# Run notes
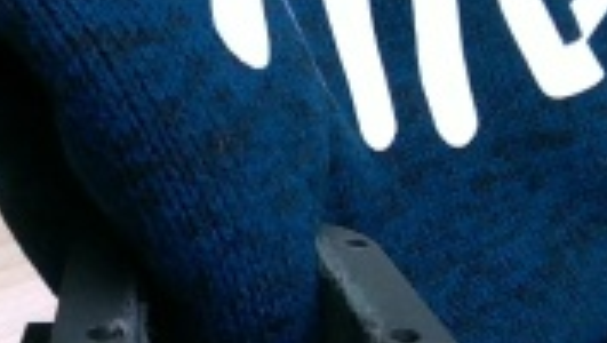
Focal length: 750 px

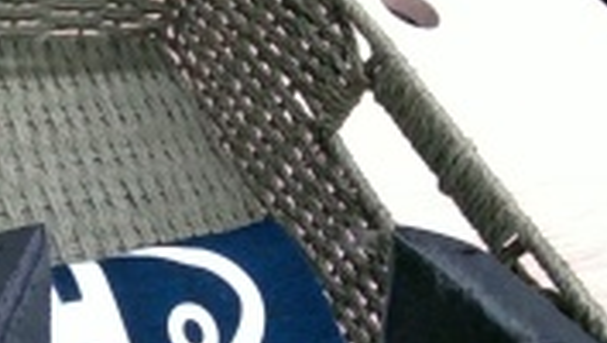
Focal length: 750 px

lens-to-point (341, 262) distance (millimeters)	318
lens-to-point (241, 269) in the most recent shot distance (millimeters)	271
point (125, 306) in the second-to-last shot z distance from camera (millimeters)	79
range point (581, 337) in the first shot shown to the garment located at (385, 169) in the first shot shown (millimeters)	67
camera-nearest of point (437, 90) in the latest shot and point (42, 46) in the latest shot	point (42, 46) in the latest shot
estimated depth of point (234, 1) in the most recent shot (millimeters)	362
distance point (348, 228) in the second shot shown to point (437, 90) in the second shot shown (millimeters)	235
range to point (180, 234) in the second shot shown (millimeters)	335
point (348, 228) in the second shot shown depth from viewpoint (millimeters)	315
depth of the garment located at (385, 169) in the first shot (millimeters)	125
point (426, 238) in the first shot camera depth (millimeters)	131
